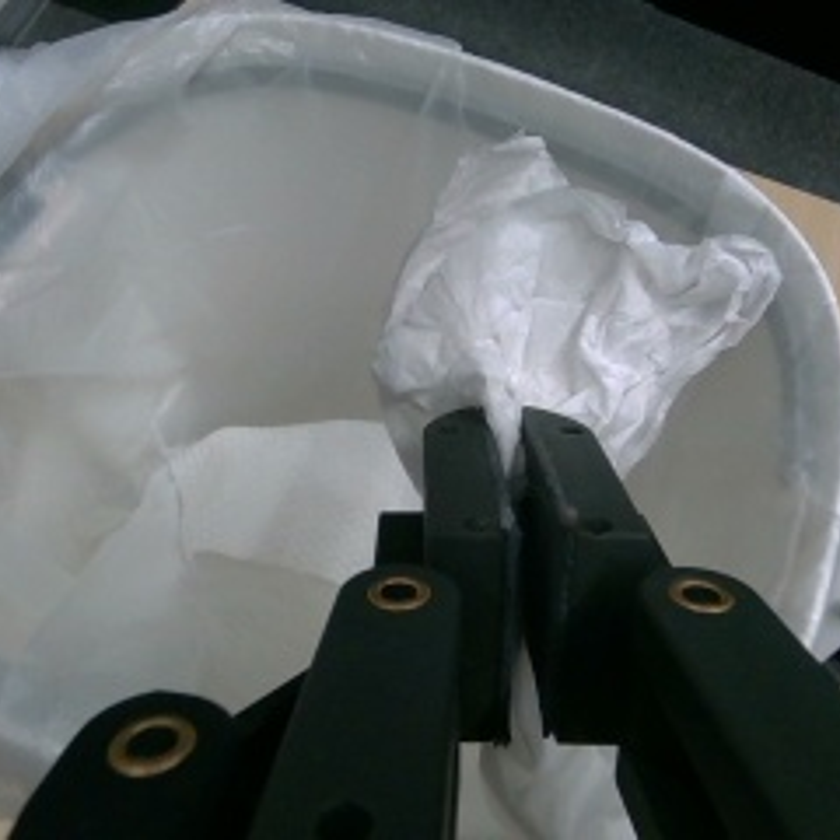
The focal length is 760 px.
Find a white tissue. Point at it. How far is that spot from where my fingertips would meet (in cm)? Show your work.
Where the fingertips would meet: pixel (498, 471), depth: about 11.4 cm
White tissue: pixel (565, 316), depth: about 13.6 cm
Forward = object depth - fingertip depth = 13.6 - 11.4 = 2.2 cm
Right of the fingertips: about 1.4 cm
Down from the fingertips: about -2.6 cm
Distance = sqrt(forward^2 + right^2 + down^2) = sqrt(2.2^2 + 1.4^2 + (-2.6)^2) = 3.7 cm
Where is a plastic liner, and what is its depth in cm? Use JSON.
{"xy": [50, 463], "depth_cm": 21.9}
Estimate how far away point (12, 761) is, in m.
0.126
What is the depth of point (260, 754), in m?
0.061
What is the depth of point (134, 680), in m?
0.147
